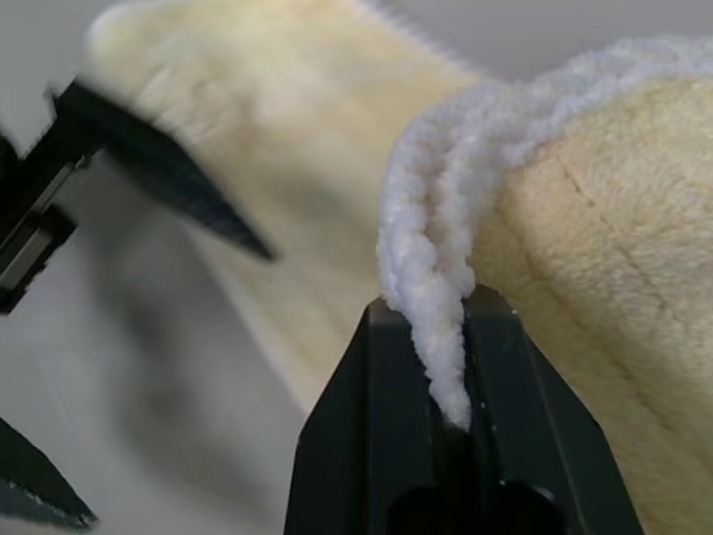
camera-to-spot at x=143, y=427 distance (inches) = 7.3
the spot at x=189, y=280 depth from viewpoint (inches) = 8.2
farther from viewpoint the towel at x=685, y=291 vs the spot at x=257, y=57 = spot at x=257, y=57
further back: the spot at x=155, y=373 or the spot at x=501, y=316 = spot at x=155, y=373
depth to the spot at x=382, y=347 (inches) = 2.8
